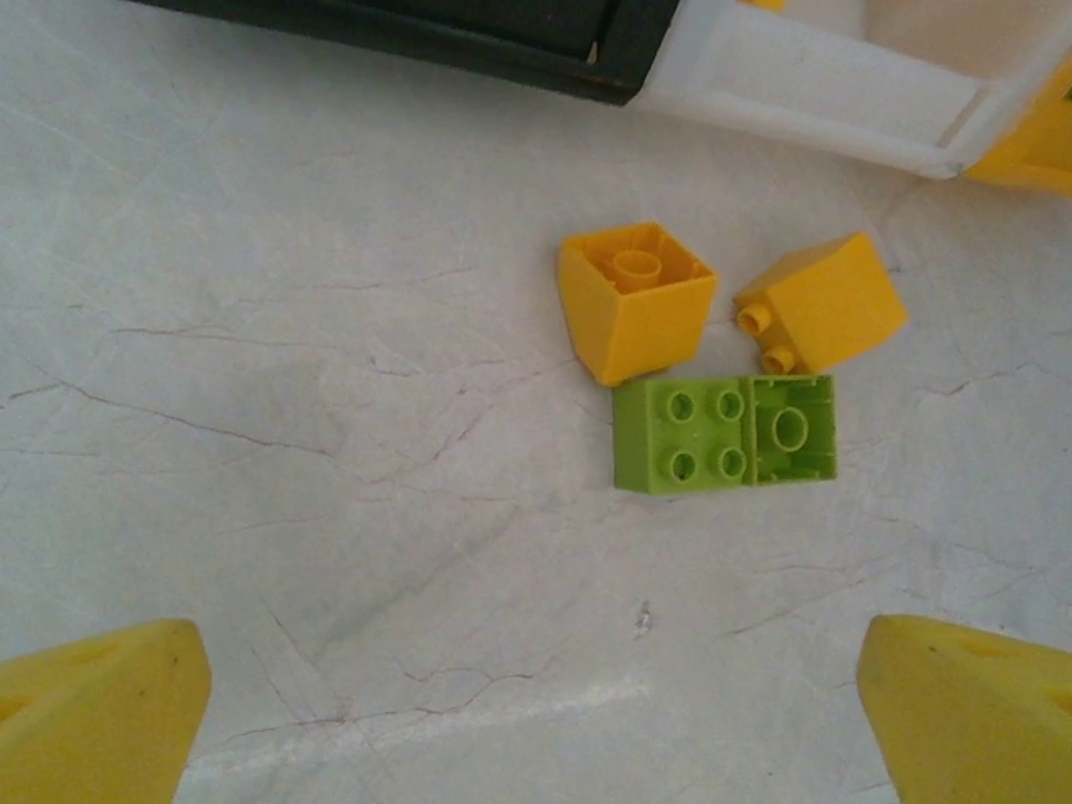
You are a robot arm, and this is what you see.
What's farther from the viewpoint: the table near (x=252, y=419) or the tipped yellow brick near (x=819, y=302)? tipped yellow brick
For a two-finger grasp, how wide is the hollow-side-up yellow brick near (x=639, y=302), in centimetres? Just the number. 4.2
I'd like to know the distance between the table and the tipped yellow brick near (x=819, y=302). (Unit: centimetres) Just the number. 16.1
